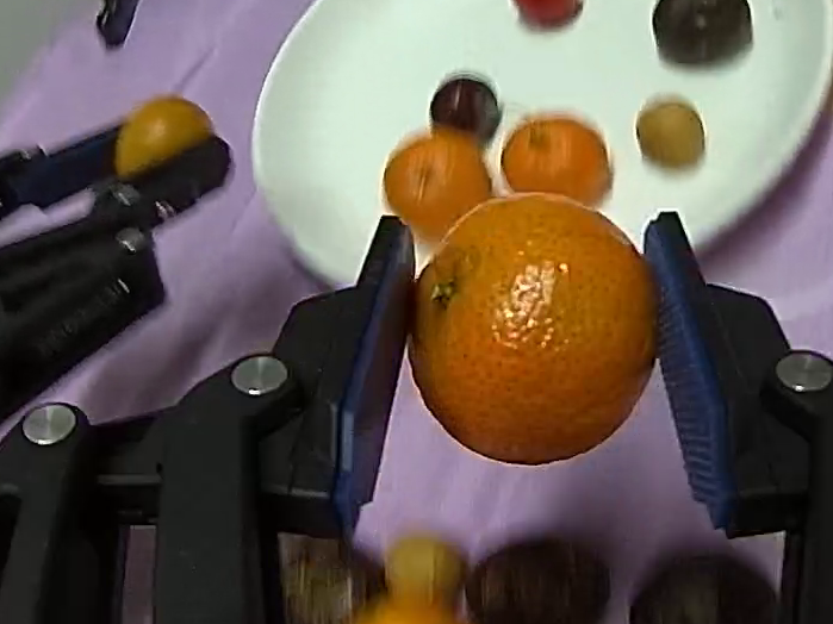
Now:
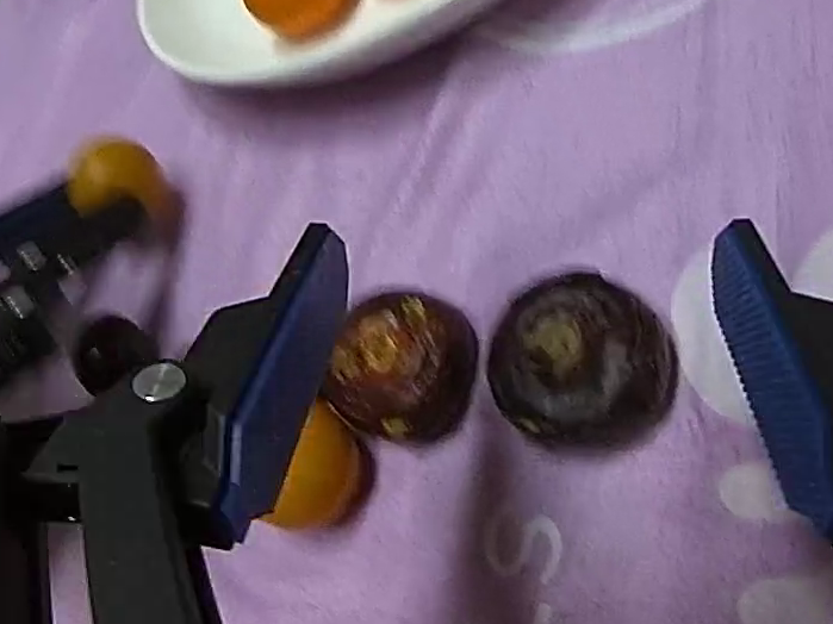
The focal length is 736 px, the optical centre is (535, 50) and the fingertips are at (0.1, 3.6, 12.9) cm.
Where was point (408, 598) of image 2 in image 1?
out of view
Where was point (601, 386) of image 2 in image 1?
out of view
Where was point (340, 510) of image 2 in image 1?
out of view
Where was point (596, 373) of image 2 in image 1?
out of view
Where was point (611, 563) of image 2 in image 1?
out of view
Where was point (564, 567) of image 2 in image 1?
out of view
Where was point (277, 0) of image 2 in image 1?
[425, 209]
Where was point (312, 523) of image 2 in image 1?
out of view
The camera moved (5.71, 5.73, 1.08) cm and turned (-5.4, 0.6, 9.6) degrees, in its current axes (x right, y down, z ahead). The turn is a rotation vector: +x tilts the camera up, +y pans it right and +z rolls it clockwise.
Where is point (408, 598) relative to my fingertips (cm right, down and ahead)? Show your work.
Match in image 1: out of view, so can't triangulate
Estimated depth ≈ 13.5 cm
Right of the camera ≈ -3.0 cm
Down from the camera ≈ 12.8 cm
From the fingertips = (right, down, depth) − fingertips = (-3.0, 12.8, 13.5) − (0.1, 3.6, 12.9) = (-3.1, 9.2, 0.6) cm
If I closed now, would that point be between the fingertips? no
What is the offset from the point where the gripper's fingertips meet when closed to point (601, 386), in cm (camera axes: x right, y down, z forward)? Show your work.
Match in image 1: out of view, so can't triangulate
Estimated depth ≈ 13.7 cm
Right of the camera ≈ 1.3 cm
Down from the camera ≈ 6.8 cm
From the fingertips = (right, down, depth) − fingertips = (1.3, 6.8, 13.7) − (0.1, 3.6, 12.9) = (1.2, 3.2, 0.8) cm
If I closed now, would that point be between the fingertips? no
